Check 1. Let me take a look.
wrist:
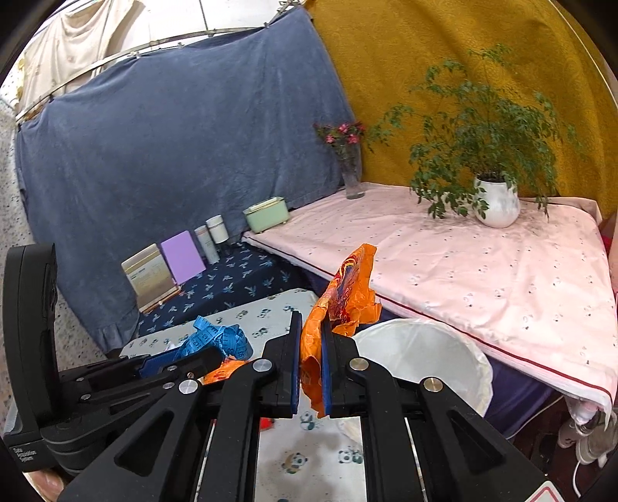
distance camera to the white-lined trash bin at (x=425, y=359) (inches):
16.1
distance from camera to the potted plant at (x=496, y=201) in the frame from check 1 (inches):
19.0
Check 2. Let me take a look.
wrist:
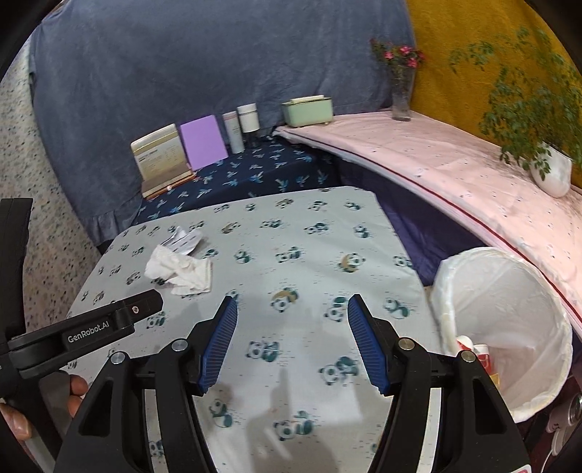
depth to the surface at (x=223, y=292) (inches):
11.5
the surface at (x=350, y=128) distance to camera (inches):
29.5
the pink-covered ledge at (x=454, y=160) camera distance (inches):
17.9
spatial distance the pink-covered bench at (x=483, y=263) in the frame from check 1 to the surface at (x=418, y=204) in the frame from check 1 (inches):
18.5
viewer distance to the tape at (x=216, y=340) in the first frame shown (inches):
6.3
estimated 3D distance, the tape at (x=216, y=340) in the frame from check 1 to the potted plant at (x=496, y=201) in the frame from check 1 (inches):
26.9
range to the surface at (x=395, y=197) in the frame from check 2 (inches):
24.8
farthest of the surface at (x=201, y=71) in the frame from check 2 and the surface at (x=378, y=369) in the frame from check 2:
surface at (x=201, y=71) in the frame from check 2
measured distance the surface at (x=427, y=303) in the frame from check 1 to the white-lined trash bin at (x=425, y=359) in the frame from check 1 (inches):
4.9
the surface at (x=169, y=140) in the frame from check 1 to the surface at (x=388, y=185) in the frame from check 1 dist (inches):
43.9
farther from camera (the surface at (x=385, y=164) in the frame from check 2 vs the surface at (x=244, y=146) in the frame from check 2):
surface at (x=244, y=146) in the frame from check 2
